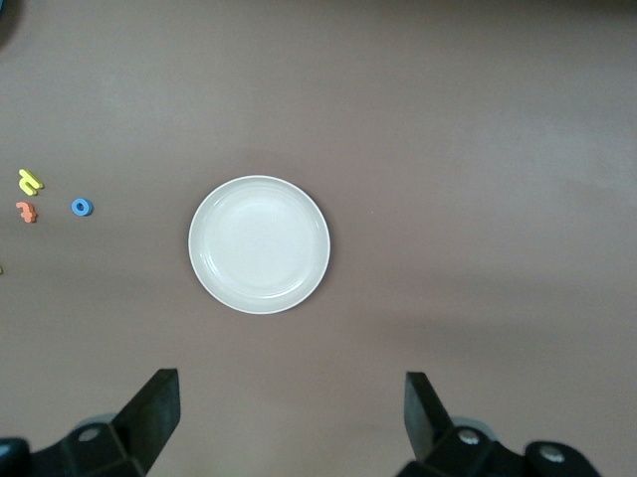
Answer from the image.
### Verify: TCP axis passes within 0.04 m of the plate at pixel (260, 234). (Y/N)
N.

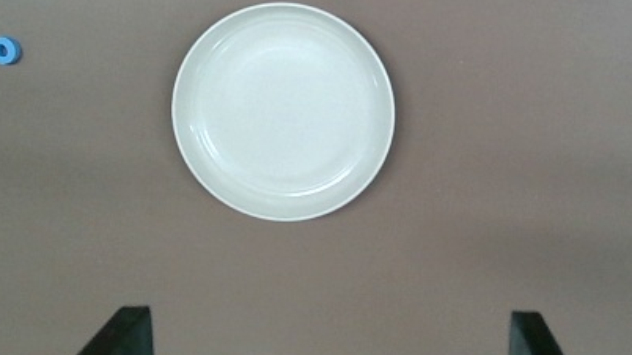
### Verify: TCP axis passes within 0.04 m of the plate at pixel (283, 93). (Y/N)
N.

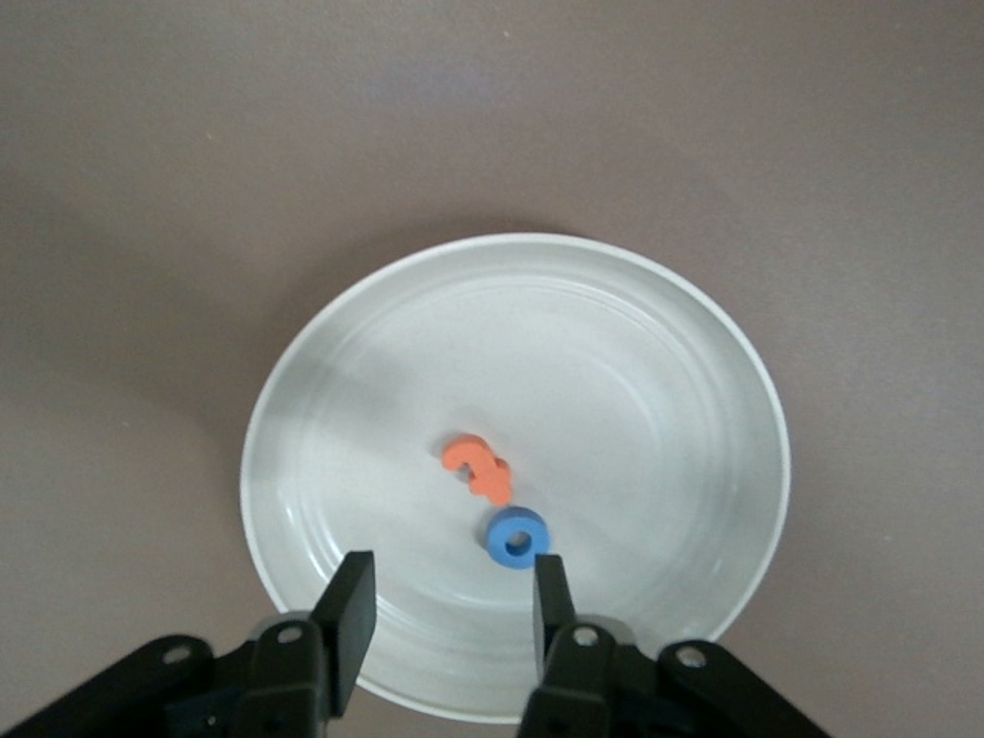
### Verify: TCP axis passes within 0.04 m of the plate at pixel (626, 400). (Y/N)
N.

